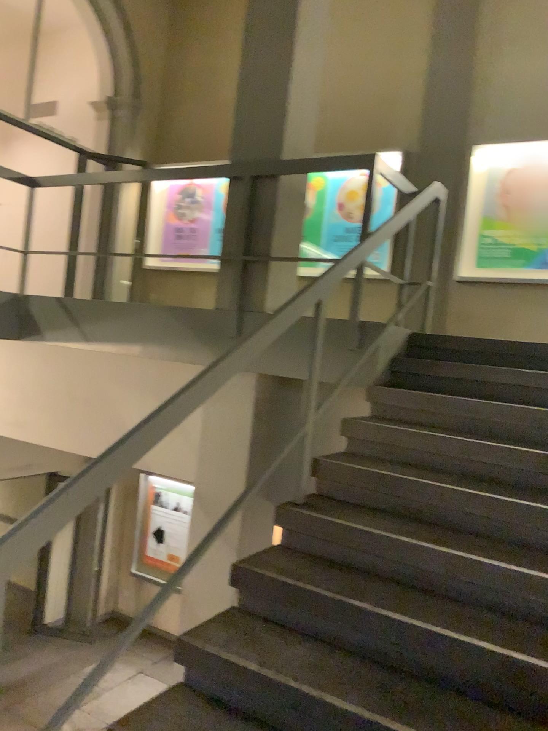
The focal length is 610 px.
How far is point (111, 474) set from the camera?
4.90ft

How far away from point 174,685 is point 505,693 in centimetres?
97

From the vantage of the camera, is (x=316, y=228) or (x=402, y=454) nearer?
(x=402, y=454)

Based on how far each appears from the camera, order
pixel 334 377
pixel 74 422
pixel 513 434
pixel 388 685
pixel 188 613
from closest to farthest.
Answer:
pixel 388 685 < pixel 513 434 < pixel 334 377 < pixel 188 613 < pixel 74 422

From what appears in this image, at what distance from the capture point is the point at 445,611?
77.5 inches

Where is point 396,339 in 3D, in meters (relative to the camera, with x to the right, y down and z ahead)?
(0.72, -0.10, 3.55)

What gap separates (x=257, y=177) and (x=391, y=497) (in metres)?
2.08

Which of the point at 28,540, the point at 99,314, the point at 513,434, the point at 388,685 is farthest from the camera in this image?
the point at 99,314

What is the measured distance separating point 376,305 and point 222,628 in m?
2.05

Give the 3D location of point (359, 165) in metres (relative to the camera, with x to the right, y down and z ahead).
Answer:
(0.49, -1.09, 3.46)

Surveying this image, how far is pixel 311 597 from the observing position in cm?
203

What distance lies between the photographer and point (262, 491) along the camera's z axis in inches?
147

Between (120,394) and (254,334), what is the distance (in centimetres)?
266

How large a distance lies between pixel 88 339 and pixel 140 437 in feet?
9.15

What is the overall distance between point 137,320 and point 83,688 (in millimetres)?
2816

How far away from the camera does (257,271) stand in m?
3.74

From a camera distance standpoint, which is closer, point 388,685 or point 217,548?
point 388,685

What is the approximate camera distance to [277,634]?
2.02 meters

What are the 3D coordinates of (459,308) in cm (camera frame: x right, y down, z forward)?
(116, -30, 378)

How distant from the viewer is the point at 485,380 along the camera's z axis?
3141 millimetres

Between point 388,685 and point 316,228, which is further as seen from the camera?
point 316,228

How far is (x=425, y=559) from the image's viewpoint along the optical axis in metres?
2.14

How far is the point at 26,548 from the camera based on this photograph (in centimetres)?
134
